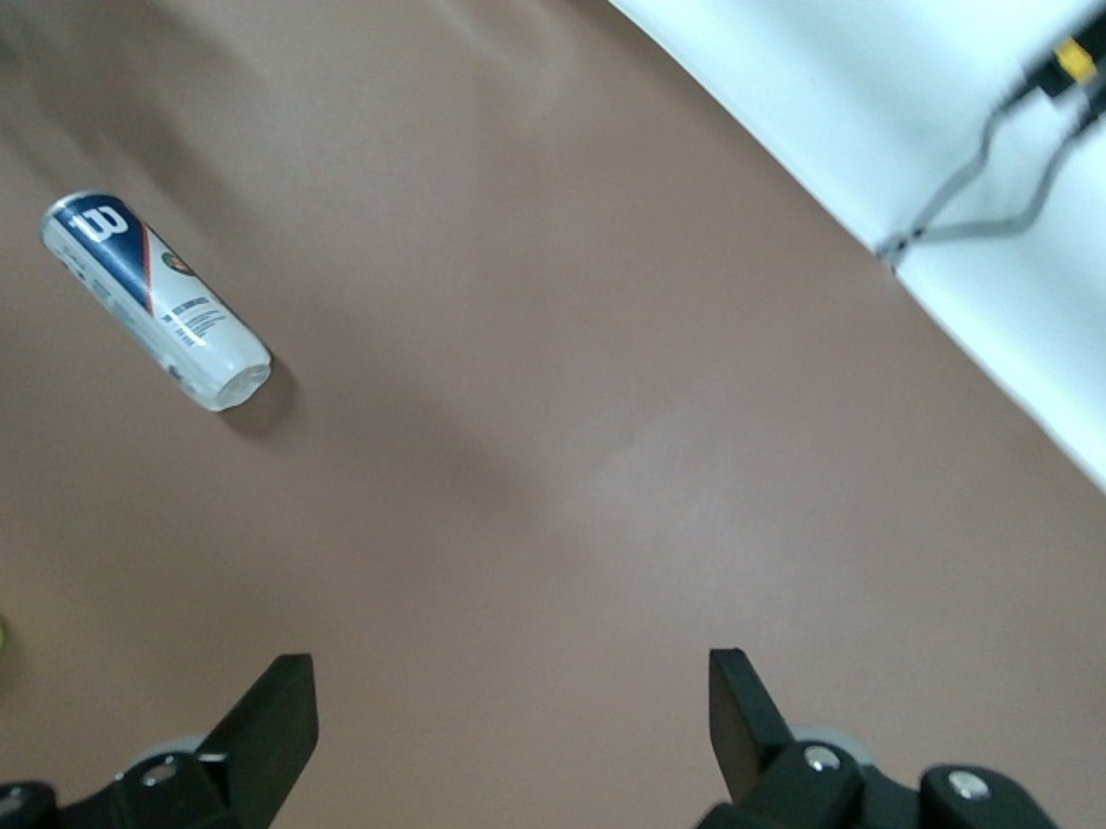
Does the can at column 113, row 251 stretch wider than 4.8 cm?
yes

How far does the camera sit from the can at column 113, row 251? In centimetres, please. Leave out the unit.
52.6

